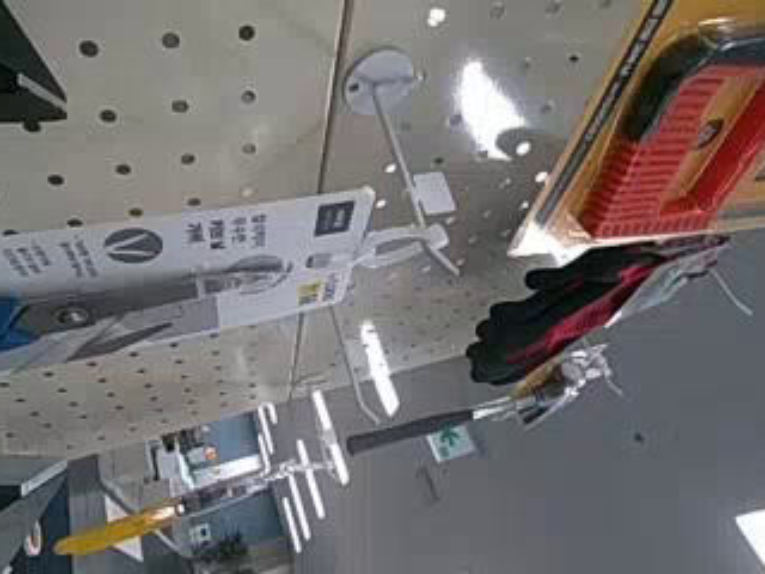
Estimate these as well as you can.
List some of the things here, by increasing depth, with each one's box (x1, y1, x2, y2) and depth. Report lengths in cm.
1. metal pegboard hook: [344, 48, 459, 275]; 23.4 cm
2. black red glove: [466, 244, 665, 385]; 36.5 cm
3. yellow handled tool: [55, 500, 179, 557]; 42.0 cm
4. green exit sign: [426, 426, 481, 462]; 278.0 cm

